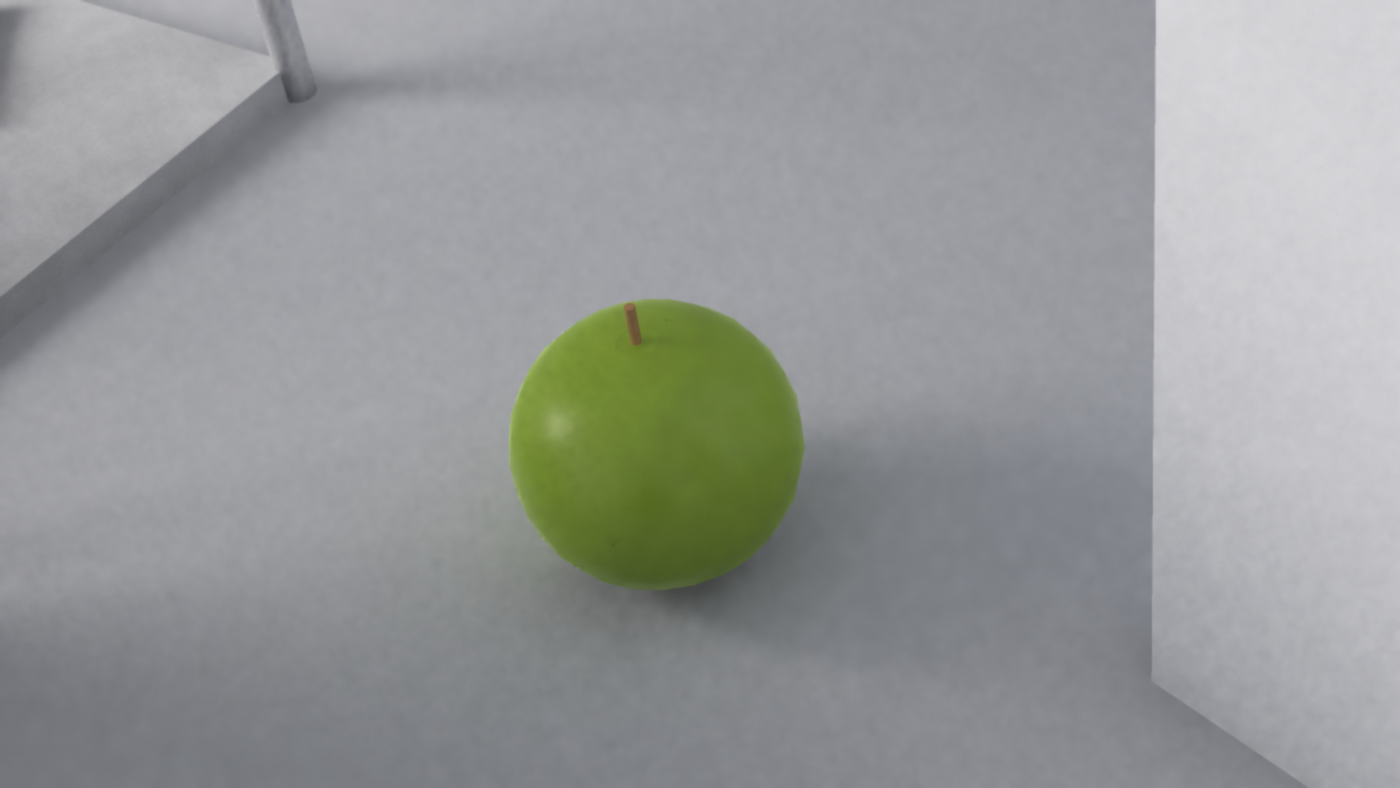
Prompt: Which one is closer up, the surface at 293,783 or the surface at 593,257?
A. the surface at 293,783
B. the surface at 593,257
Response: A.

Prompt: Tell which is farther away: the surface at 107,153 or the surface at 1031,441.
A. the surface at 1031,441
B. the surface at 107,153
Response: B.

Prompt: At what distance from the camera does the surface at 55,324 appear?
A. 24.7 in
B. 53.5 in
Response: A.

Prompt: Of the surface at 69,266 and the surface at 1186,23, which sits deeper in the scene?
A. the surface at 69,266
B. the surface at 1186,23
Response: A.

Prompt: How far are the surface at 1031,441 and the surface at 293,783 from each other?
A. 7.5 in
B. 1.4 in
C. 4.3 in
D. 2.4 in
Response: A.

